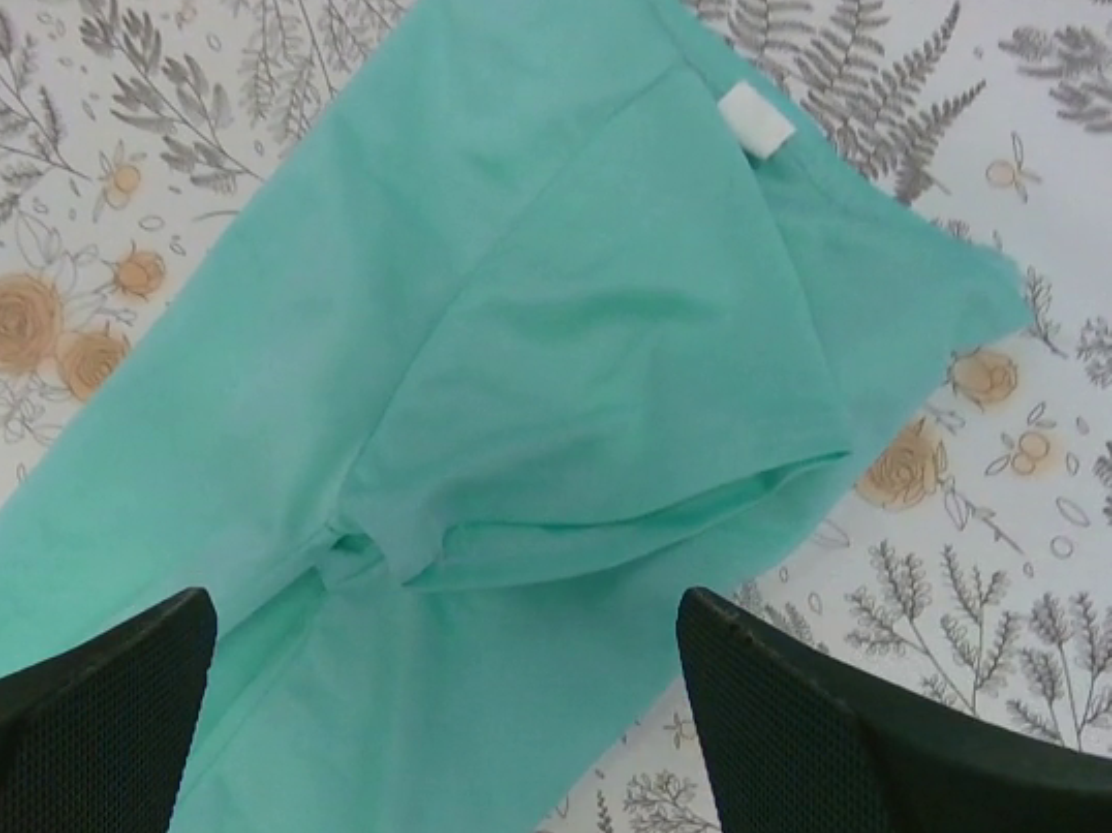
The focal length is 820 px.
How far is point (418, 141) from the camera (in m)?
0.290
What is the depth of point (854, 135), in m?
0.265
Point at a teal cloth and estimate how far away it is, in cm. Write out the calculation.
Location: (530, 366)
Edge pixels: (179, 297), (654, 697)
Size in the image = sqrt((654 - 179)**2 + (697 - 297)**2) = 621 px
Real size ~ 22.2 cm
Distance from the camera = focal length * real size / size in the image = 820 * 22.2 / 621 = 29.3 cm
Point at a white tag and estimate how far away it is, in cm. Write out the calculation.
Location: (755, 120)
Edge pixels: (726, 94), (778, 147)
Size in the image = sqrt((778 - 726)**2 + (147 - 94)**2) = 74 px
Real size ~ 2.5 cm
Distance from the camera = focal length * real size / size in the image = 820 * 2.5 / 74 = 27.7 cm
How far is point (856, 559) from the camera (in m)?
0.258
